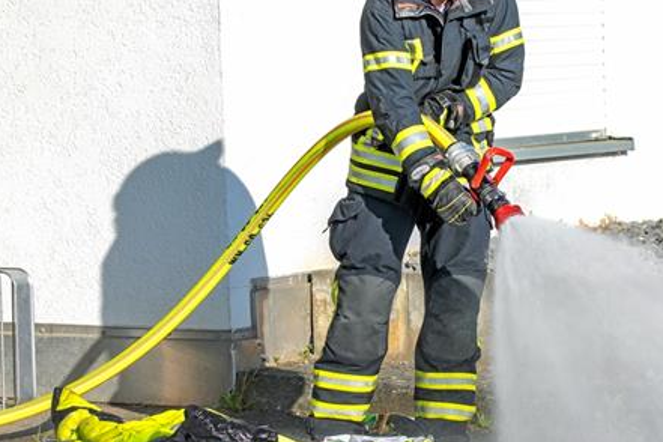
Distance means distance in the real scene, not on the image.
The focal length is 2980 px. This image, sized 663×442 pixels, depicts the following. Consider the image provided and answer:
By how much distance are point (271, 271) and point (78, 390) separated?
1.52 m

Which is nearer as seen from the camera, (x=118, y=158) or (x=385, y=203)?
(x=385, y=203)

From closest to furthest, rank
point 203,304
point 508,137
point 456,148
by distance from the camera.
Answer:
1. point 456,148
2. point 203,304
3. point 508,137

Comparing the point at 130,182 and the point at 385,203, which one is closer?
the point at 385,203

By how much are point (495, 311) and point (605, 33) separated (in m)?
5.43

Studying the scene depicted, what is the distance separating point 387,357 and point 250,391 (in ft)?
3.63

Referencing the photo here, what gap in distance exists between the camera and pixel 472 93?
11.4m

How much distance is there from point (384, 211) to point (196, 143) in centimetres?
250

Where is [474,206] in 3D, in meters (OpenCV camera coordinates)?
(0.52, -0.05, 10.79)

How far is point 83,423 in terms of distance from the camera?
1183cm

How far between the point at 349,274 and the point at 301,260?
2922 millimetres

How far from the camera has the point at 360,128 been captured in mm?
11561

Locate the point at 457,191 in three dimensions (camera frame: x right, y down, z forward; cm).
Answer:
(45, -11, 1066)

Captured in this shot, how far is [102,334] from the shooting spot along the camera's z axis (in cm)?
1450

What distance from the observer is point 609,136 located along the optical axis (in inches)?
696

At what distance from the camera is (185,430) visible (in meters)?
10.9

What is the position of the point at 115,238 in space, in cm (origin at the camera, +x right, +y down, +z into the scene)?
(-105, 8, 1442)

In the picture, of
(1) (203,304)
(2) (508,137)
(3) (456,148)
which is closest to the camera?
(3) (456,148)

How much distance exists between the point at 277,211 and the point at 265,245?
38 centimetres

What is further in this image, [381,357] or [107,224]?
[107,224]

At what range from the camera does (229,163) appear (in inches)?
541

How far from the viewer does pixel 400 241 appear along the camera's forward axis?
11587 mm

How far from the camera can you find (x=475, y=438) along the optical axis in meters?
12.5
